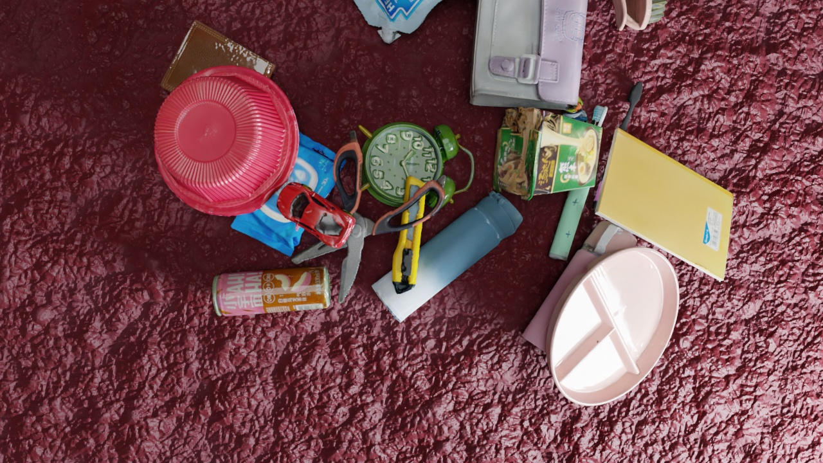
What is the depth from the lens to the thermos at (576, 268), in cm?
80.2
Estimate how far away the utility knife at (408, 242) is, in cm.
75.4
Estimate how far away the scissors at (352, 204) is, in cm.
74.7
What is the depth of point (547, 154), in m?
0.73
